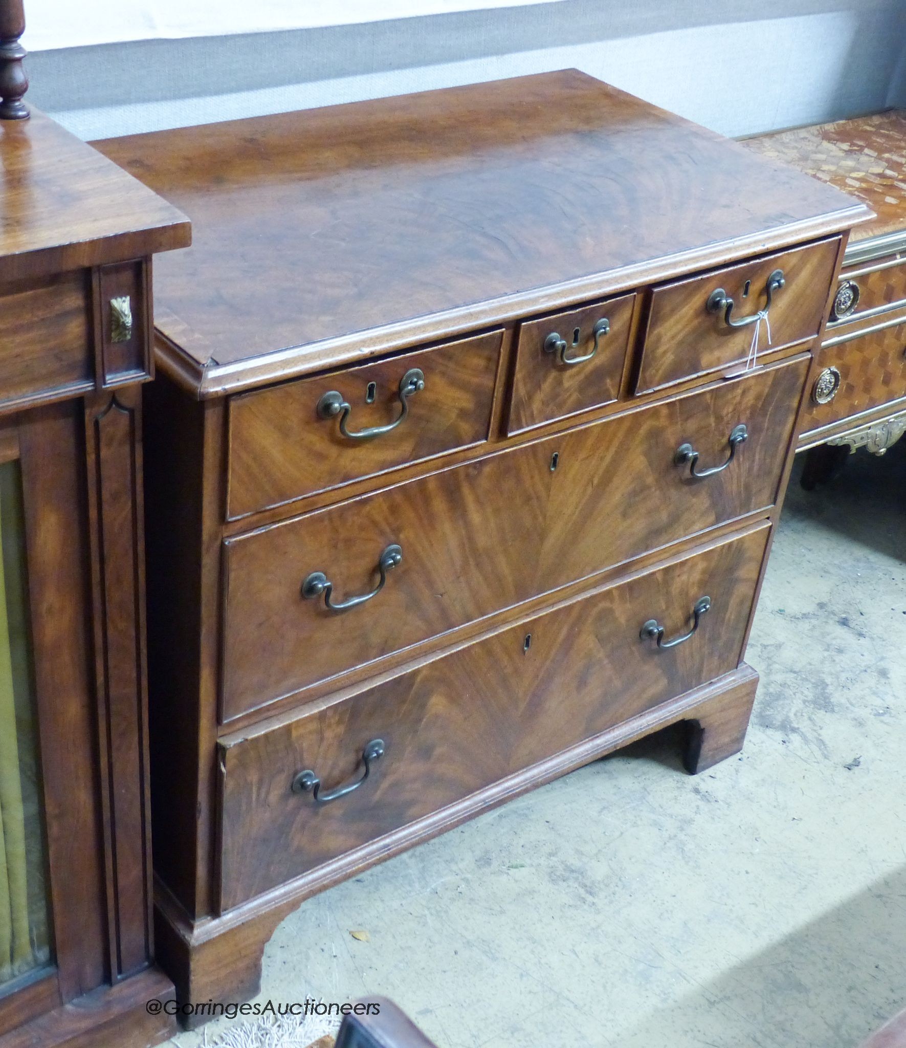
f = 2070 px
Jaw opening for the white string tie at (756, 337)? About 2.3 cm
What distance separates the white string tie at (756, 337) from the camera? About 259.0 cm
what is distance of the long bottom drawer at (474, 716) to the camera About 263.7 cm
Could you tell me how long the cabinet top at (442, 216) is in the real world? About 83.0 cm
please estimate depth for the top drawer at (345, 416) About 222.9 cm
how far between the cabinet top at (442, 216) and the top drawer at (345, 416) About 33.5 cm
